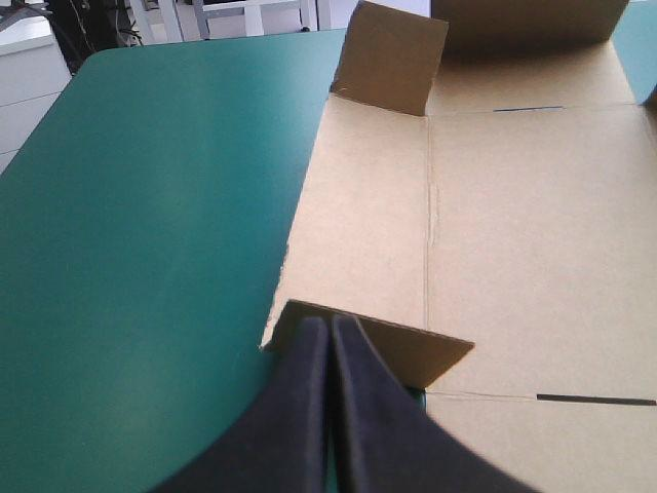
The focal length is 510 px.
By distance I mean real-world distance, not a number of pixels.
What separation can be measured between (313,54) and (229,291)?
0.41m

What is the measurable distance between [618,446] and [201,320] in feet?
0.82

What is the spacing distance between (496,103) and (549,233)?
0.491ft

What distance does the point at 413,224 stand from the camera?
1.155 feet

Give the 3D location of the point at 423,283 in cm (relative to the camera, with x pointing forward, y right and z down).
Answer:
(32.4, 6.3, 4.0)

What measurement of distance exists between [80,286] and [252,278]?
0.418 feet

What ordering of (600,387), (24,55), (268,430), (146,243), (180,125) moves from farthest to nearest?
1. (24,55)
2. (180,125)
3. (146,243)
4. (600,387)
5. (268,430)

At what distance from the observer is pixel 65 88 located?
64.3cm

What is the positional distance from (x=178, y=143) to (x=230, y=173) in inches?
3.40

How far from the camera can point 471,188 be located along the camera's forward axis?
381mm

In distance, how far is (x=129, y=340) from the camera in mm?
335

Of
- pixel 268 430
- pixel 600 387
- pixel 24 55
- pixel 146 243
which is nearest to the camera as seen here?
pixel 268 430

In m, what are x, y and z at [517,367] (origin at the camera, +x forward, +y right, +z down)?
(0.293, 0.111, 0.084)

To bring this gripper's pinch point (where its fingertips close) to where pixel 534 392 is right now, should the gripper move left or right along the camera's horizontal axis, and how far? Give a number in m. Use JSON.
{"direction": "right", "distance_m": 0.113}

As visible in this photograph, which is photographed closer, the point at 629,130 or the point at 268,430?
the point at 268,430

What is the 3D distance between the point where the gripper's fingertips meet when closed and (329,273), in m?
0.18

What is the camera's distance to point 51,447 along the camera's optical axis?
28.4cm

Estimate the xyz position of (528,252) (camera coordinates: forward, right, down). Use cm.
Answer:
(33.7, 13.4, 2.0)

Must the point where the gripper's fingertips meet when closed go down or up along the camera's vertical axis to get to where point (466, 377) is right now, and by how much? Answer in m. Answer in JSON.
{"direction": "down", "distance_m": 0.057}

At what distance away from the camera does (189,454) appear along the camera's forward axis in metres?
0.28

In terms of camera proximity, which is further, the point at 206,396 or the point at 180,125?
the point at 180,125

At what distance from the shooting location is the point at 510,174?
0.39 m

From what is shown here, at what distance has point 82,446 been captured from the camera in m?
0.28

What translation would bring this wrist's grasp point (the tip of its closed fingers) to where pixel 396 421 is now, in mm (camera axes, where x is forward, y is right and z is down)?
(-46, 9, -2)

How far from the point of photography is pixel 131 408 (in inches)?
11.73

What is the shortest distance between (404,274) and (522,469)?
0.12 metres

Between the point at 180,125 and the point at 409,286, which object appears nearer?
the point at 409,286
